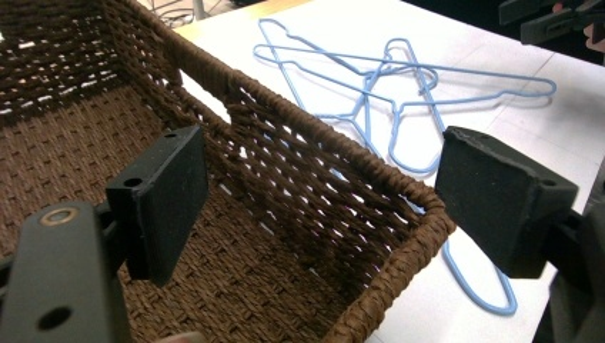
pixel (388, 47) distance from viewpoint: 48 cm.
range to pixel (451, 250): 24 cm.
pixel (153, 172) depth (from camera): 8 cm.
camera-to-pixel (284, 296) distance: 21 cm.
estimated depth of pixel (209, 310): 20 cm.
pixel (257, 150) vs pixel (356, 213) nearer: Pixel (356, 213).
